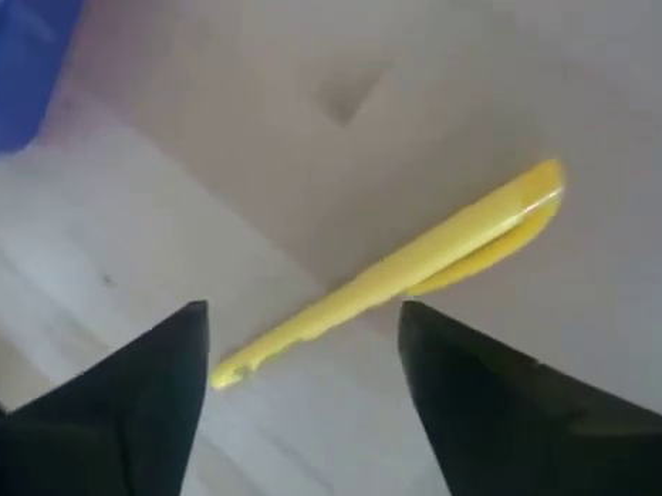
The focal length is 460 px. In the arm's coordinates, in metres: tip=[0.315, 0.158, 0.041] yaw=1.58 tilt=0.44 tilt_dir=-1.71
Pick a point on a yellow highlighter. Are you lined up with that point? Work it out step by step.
Yellow highlighter: pixel (503, 220)
Where the gripper would land: (359, 261)
Error right in the picture ≈ 0.039 m
Error up in the picture ≈ 0.020 m
Picture right, in the arm's axes = (cos(yaw), sin(yaw)) = (cos(1.58), sin(1.58)) = (-0.009, 1.000)
Picture up, in the arm's axes = (-sin(yaw), cos(yaw)) = (-1.000, -0.009)
Move = error right * picture right + error up * picture up = 0.039 * (-0.009, 1.000) + 0.020 * (-1.000, -0.009) = (-0.020, 0.039) m
Target = tip + move = (0.315, 0.158) + (-0.020, 0.039) = (0.295, 0.197) m
Distance to move = sqrt((-0.020)^2 + 0.039^2) = 0.044 m
Lined up (within 0.02 m)? 0.044 >= 0.02, so no
